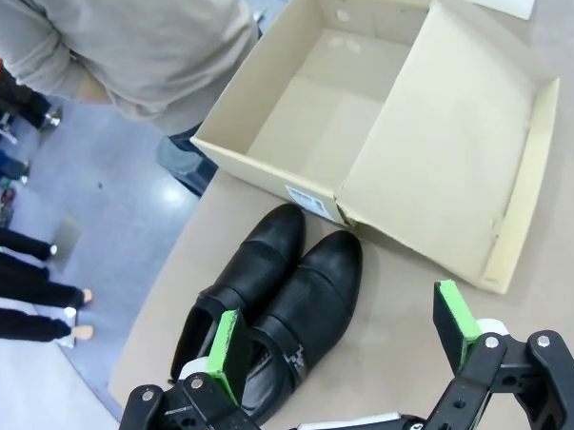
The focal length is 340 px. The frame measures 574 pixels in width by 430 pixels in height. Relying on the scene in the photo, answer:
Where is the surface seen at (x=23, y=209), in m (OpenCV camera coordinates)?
(-2.158, -0.064, 2.243)

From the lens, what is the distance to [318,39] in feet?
1.833

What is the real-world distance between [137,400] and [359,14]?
1.917 ft

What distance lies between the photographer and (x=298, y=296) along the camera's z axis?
385mm

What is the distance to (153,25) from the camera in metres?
0.457

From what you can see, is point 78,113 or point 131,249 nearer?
point 131,249

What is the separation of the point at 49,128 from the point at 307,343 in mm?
3105

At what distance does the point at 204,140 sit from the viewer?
44.4cm

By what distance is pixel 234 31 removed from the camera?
552 millimetres

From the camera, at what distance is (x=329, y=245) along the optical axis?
0.414 meters

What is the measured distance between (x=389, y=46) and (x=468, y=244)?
0.355 m

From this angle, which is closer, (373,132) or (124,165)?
(373,132)

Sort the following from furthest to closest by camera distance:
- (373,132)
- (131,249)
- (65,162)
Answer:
(65,162), (131,249), (373,132)

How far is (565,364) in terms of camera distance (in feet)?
0.208

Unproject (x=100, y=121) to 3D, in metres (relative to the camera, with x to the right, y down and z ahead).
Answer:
(-1.345, -0.683, 2.180)

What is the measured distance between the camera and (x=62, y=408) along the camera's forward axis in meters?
1.478

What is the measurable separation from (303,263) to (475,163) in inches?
9.77

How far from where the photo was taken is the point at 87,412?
1.437 metres

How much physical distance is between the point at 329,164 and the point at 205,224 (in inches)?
8.27

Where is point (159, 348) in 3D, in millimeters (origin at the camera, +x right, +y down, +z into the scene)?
(-198, 204, 480)

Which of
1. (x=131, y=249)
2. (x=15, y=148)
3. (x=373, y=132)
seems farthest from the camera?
(x=15, y=148)

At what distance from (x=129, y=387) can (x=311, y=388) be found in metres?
0.306

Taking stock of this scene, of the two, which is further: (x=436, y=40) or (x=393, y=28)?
(x=393, y=28)
